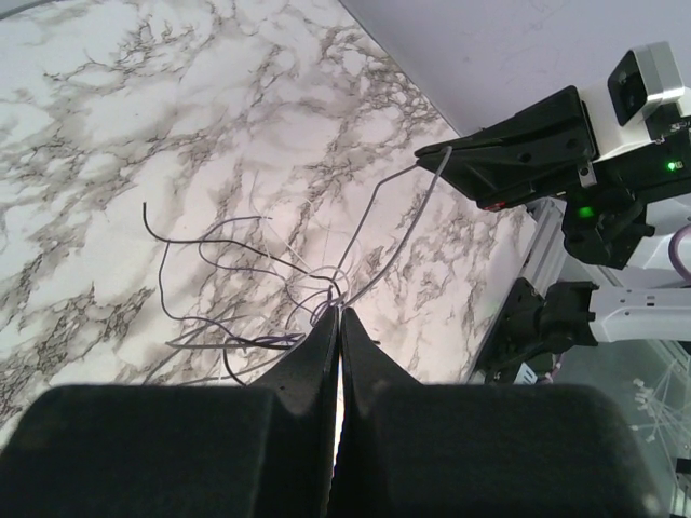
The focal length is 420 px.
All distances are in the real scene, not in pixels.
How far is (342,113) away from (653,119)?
0.438 metres

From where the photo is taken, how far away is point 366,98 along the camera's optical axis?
0.683 meters

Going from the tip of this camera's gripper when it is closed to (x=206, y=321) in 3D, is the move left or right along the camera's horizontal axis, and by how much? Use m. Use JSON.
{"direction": "left", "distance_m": 0.146}

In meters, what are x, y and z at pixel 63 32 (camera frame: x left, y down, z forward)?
(0.323, -0.261, 0.480)

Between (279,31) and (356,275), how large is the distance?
38.9 cm

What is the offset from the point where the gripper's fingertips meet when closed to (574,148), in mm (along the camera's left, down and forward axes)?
(-175, -100, 159)

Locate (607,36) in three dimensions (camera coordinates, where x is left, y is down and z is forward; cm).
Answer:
(-38.6, -33.0, 61.6)

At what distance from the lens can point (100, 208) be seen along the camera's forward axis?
446 mm

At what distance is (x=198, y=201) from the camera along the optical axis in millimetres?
499

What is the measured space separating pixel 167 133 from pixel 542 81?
599 mm

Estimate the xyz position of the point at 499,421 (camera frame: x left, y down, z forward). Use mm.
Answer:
(-12, 12, 32)

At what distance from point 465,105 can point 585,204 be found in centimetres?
45.4

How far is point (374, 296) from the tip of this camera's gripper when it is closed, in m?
0.433

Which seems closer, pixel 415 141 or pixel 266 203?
pixel 266 203

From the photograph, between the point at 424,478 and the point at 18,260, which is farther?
the point at 18,260

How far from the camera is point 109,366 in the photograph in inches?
16.11

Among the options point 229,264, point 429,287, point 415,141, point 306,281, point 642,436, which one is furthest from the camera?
point 642,436

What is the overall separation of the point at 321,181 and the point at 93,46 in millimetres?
315

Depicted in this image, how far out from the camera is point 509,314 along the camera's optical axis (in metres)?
0.670

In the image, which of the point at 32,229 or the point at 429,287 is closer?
the point at 32,229

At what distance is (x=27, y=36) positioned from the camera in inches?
18.14

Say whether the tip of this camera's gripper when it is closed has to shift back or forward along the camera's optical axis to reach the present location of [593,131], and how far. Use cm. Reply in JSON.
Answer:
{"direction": "forward", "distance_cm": 17.1}

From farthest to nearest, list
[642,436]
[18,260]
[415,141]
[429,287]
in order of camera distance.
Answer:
[642,436], [415,141], [429,287], [18,260]

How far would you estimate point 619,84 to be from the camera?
0.302 metres

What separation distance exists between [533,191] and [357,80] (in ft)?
1.415

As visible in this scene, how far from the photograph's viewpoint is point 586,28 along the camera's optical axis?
0.623m

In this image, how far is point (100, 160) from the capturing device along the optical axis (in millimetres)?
460
